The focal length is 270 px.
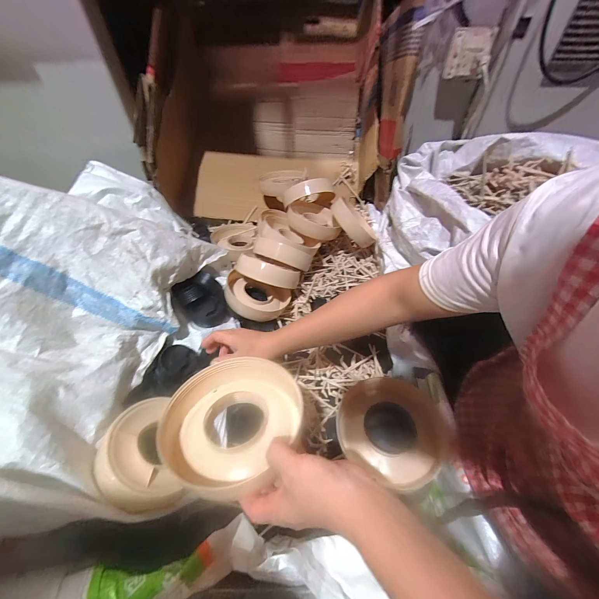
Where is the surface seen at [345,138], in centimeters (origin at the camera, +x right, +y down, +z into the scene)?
(15.8, -55.2, 93.4)

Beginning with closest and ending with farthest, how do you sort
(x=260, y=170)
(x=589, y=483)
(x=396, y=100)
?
(x=589, y=483), (x=396, y=100), (x=260, y=170)

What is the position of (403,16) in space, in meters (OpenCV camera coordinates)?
(0.224, -0.609, 0.585)

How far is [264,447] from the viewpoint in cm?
31.4

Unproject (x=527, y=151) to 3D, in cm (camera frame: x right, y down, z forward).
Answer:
(48.5, -31.5, 57.8)

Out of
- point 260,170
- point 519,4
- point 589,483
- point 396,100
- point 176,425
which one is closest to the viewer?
point 589,483

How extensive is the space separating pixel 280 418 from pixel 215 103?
1.120m

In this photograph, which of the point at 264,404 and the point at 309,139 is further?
the point at 309,139

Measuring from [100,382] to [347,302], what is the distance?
1.315ft

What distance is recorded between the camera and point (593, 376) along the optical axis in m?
0.208

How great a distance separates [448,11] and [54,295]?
36.09 inches

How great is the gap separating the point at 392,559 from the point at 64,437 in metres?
0.421

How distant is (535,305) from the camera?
0.819 ft

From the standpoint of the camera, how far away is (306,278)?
0.776 meters

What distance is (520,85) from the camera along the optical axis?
0.588 m

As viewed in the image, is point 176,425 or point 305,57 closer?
point 176,425

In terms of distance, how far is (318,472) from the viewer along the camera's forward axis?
22.4 centimetres

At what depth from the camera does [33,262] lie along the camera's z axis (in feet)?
1.438

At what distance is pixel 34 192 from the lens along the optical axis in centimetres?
43.7

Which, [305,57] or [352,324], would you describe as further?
[305,57]

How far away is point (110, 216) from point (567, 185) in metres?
0.608

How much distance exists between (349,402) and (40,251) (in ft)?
1.876

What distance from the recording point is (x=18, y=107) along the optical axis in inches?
30.36
